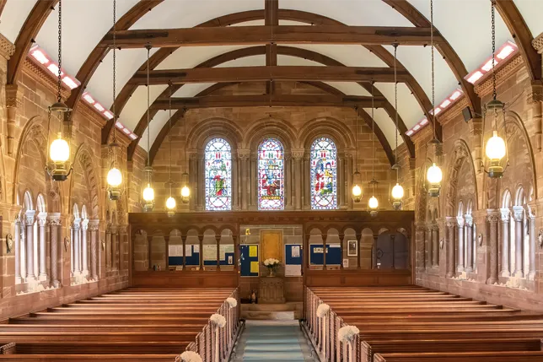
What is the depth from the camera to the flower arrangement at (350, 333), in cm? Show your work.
Opposite edges: (337, 333), (359, 333)
Actual span across the view ≈ 25.6 cm
Apparent span = 359 - 337 = 22 px
Focal length ≈ 720 px
Depth = focal length * actual span / apparent span = 720 * 25.6 / 22 = 837.8 cm
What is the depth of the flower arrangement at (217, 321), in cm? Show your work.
Opposite edges: (209, 320), (226, 320)
Actual span across the view ≈ 24.0 cm
Apparent span = 226 - 209 = 17 px
Depth = focal length * actual span / apparent span = 720 * 24.0 / 17 = 1016.5 cm
